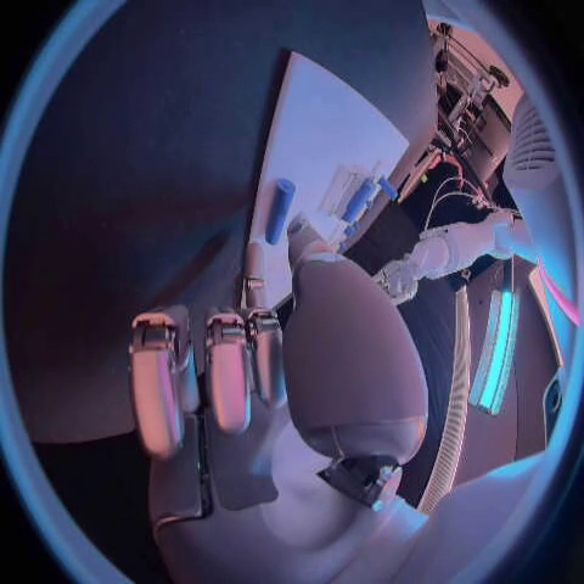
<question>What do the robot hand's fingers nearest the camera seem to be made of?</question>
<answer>Hard plastic and metal</answer>
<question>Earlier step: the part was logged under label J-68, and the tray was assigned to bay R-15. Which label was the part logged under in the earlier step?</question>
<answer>The part was logged under label J-68.</answer>
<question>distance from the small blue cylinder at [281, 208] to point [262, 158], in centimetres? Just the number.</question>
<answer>3.5</answer>
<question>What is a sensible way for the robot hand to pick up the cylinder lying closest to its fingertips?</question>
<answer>Pinch it gently across its sides between thumb and finger so it doesn't roll away.</answer>
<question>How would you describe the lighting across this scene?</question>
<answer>It is dim, with a pink and blue tint and dark areas around the edges.</answer>
